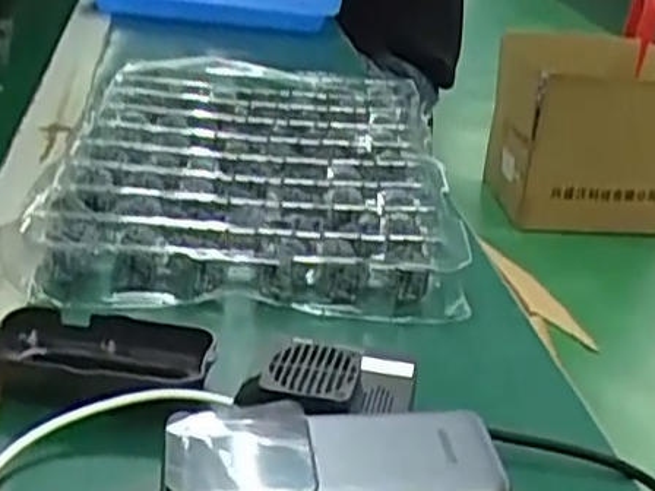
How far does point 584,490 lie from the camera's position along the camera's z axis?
42.3cm

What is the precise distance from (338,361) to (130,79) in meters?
0.459

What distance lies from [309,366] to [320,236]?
172 millimetres

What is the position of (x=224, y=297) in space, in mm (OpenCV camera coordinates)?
(-60, 30, 543)

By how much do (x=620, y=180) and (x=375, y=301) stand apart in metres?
1.964

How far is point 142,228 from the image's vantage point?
0.559 meters

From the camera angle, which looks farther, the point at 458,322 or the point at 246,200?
the point at 246,200

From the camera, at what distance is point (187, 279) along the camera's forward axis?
0.554 m

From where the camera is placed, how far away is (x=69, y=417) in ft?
1.374

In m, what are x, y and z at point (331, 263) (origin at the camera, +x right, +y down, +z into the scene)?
(0.002, 0.011, 0.539)

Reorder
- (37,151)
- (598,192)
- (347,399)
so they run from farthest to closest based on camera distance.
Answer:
(598,192)
(37,151)
(347,399)

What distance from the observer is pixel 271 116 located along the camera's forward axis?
2.490ft

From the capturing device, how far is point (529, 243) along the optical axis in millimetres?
2140

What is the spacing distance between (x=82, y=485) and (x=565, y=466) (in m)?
0.218

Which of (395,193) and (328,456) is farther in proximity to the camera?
(395,193)

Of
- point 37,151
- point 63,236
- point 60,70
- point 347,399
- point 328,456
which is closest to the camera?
point 328,456

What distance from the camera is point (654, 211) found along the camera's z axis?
259.6 centimetres

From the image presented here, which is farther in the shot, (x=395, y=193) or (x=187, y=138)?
(x=187, y=138)

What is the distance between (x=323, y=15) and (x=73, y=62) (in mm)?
322

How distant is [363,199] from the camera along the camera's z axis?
63.0 cm

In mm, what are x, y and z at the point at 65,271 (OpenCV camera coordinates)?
(-153, 15, 541)

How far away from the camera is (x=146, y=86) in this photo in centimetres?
78.8

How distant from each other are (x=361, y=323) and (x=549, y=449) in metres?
0.145
